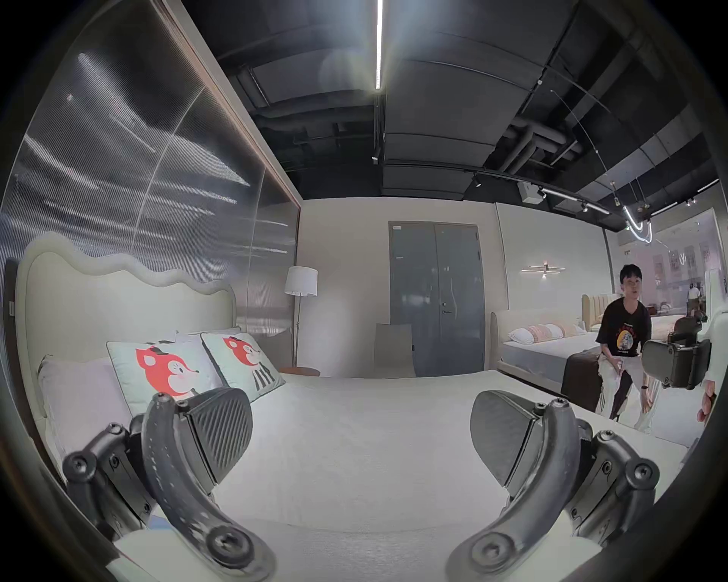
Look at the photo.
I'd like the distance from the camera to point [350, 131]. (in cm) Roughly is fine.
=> 278 centimetres
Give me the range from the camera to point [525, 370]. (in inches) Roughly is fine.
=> 77 inches
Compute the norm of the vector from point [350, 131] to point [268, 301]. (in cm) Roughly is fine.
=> 280 centimetres
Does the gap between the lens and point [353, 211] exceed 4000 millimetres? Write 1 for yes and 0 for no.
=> 0
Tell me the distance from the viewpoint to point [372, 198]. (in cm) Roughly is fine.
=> 318 centimetres
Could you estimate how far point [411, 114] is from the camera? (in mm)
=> 1593 millimetres
